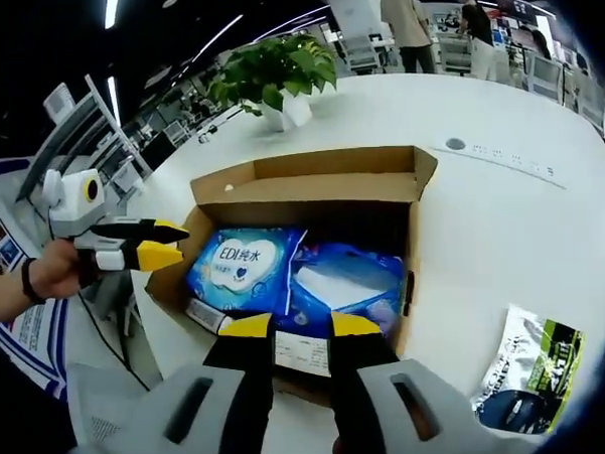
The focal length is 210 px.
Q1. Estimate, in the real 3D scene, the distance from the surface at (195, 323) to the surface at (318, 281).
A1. ~17.8 centimeters

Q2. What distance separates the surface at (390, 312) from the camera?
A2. ~13.6 centimeters

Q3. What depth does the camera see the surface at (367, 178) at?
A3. ~26.4 centimeters

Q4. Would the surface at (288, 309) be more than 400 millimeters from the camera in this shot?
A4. no

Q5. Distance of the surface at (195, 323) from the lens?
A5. ~23.2 centimeters

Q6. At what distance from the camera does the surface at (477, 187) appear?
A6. ~22.4 centimeters

